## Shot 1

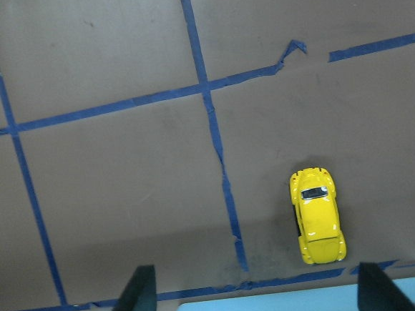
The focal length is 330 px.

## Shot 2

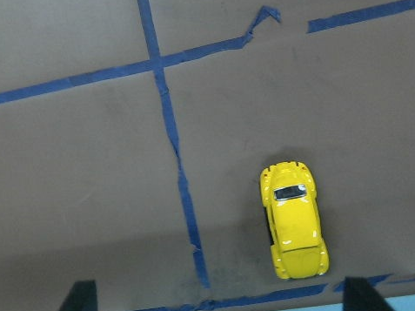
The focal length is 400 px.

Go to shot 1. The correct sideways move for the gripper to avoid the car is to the left.
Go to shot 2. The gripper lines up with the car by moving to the right.
